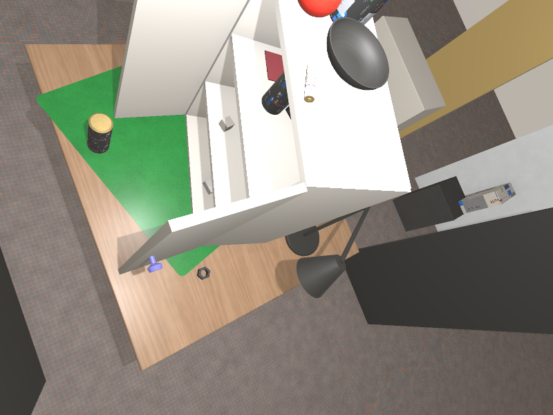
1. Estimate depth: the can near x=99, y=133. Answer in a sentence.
The can near x=99, y=133 sits 785 millimeters from the camera.
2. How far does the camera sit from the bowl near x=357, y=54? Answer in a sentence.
The bowl near x=357, y=54 sits 627 millimeters from the camera.
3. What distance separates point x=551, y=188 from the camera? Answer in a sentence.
Looking through the camera, point x=551, y=188 is about 2071 millimeters away.
